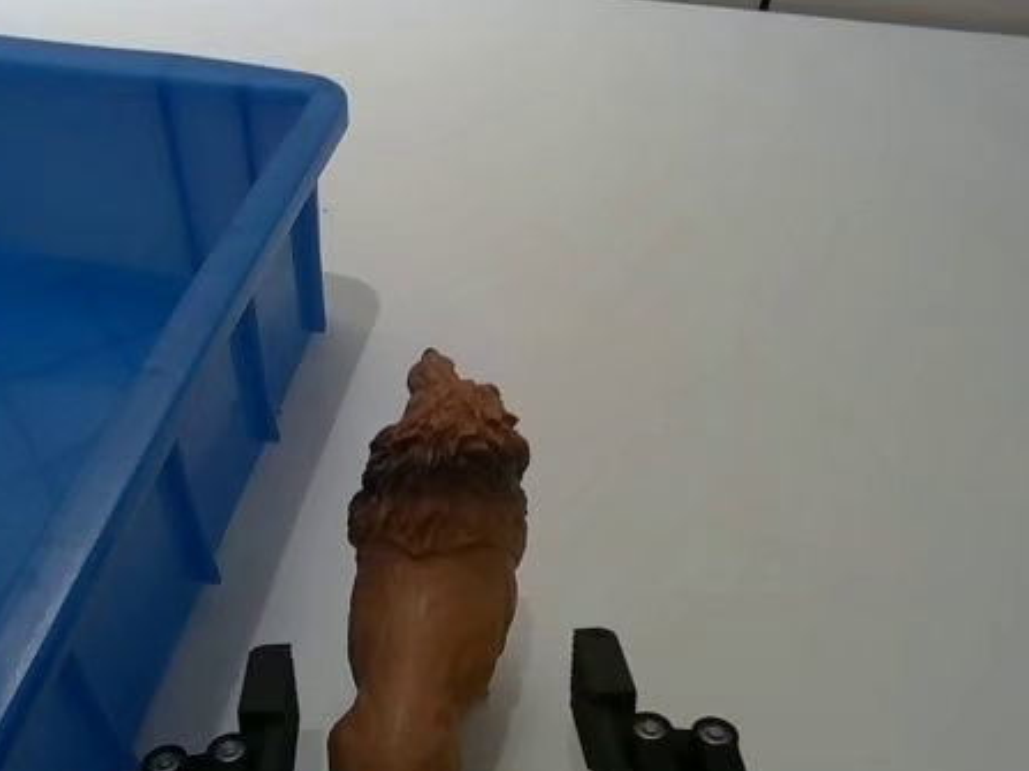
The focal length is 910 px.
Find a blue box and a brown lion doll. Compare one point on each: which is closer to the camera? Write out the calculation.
Blue box: at (24, 58), depth ~ 25.9 cm
Brown lion doll: at (429, 578), depth ~ 16.1 cm
Depths: 16.1 < 25.9
Answer: brown lion doll
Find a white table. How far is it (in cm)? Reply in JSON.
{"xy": [827, 346], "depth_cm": 29.1}
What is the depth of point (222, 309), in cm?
18.6
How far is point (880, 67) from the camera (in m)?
0.406
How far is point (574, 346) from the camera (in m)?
0.291
